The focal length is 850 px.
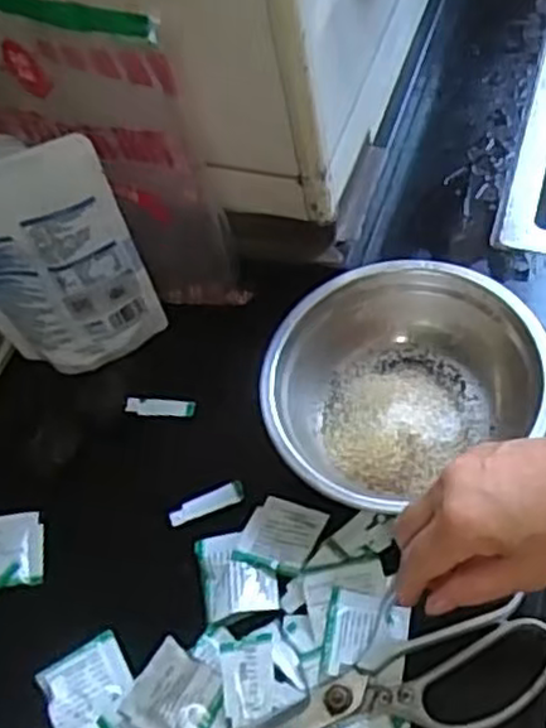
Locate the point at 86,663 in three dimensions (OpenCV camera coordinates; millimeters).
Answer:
(-105, 172, 518)

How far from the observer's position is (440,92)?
751 millimetres

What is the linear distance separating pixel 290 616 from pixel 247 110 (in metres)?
0.317

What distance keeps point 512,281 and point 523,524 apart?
0.914 feet

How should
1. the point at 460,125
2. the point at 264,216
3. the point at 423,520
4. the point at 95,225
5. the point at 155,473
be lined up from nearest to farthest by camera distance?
1. the point at 423,520
2. the point at 95,225
3. the point at 264,216
4. the point at 460,125
5. the point at 155,473

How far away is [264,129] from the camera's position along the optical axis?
0.556 meters

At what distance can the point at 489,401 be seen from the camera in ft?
1.877

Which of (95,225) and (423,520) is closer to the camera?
(423,520)

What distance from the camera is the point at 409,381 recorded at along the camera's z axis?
58.3 centimetres

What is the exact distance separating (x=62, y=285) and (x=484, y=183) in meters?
0.344

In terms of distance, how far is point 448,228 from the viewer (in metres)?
0.663

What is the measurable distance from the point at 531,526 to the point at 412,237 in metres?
0.323

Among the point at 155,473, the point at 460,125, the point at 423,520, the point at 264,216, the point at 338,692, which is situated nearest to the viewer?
the point at 423,520

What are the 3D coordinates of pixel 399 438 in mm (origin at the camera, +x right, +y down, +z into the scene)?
(83, 48, 546)

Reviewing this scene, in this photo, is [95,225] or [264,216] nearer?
[95,225]

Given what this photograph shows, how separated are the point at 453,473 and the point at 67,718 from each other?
0.266 metres

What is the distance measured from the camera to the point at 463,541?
403 millimetres

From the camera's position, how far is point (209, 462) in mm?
809

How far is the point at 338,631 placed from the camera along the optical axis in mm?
499

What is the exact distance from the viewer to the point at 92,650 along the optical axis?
0.522 metres

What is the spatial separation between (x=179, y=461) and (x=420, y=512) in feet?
1.338

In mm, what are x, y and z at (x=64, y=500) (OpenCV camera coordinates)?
(-182, 121, 801)
